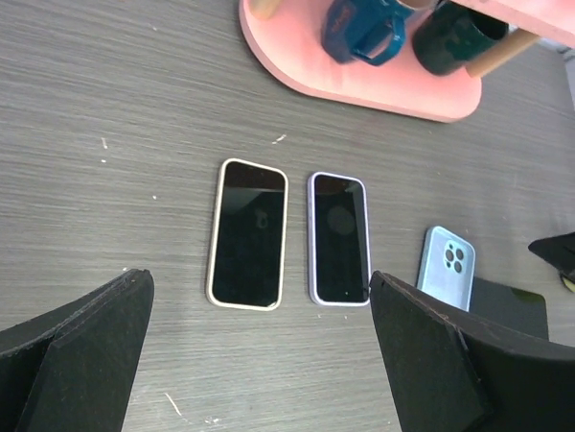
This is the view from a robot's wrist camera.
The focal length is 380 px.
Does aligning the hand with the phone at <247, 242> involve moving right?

Nope

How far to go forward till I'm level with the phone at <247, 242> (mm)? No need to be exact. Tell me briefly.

Roughly 151 millimetres.

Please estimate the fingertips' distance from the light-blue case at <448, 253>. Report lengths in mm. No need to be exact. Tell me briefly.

About 430 millimetres.

